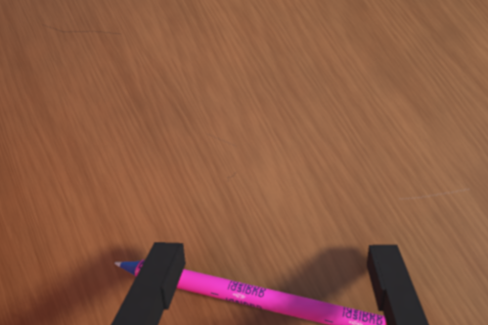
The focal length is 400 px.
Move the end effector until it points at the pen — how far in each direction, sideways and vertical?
0.0 in to the left, 0.8 in down
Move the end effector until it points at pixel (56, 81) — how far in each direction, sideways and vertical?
4.9 in to the left, 2.2 in up
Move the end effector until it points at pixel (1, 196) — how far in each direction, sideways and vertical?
5.7 in to the left, 0.2 in up
